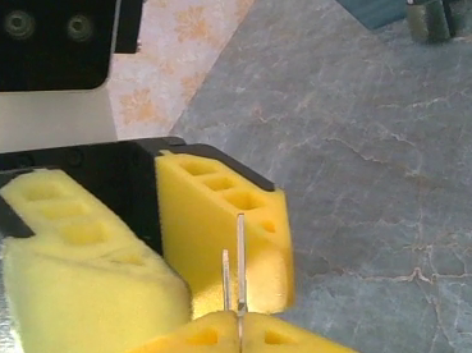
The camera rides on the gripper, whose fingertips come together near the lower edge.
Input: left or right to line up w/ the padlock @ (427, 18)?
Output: That's right.
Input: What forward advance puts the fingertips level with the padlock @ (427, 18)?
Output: The padlock @ (427, 18) is 11.1 inches ahead.
